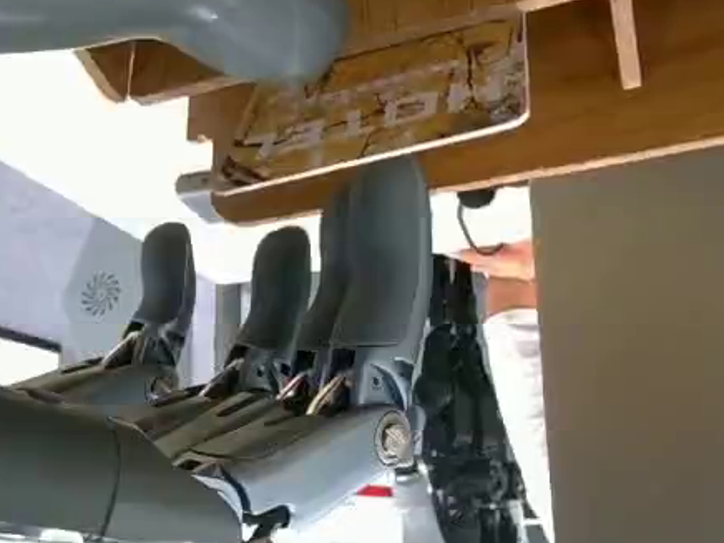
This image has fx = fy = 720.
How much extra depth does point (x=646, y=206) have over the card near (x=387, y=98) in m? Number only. 0.170
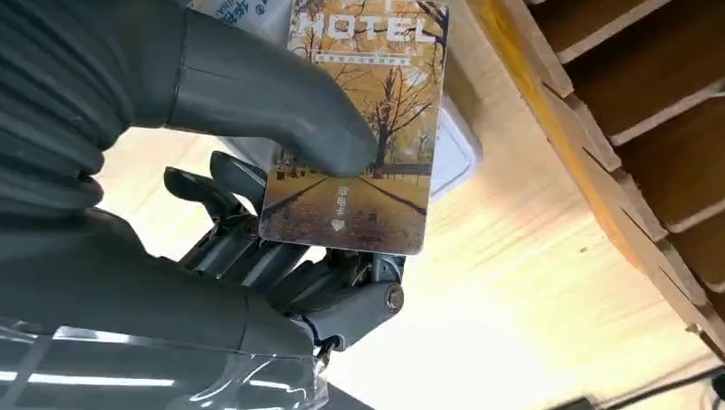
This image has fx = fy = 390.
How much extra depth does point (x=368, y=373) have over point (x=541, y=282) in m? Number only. 0.041
